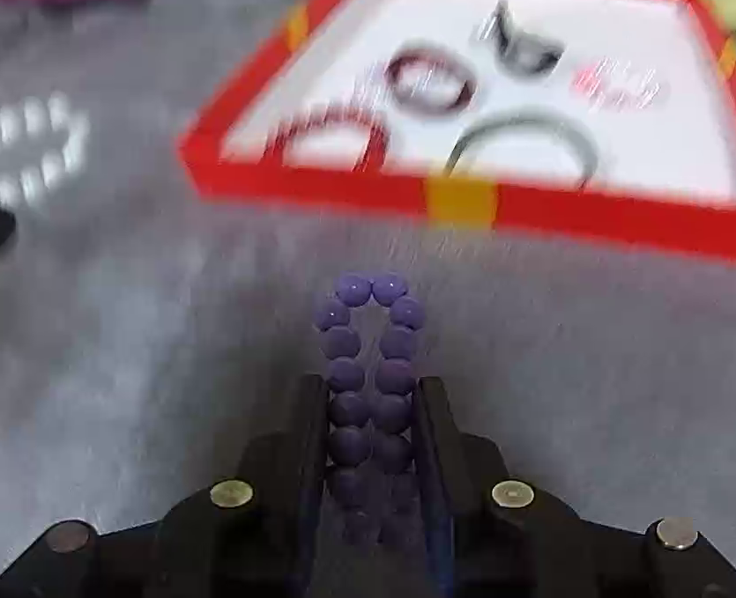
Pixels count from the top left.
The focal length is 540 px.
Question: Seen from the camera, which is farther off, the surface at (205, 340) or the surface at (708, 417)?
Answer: the surface at (205, 340)

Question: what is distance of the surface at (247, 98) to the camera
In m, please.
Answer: 0.281 m

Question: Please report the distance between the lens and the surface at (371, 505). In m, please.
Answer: 0.117 m

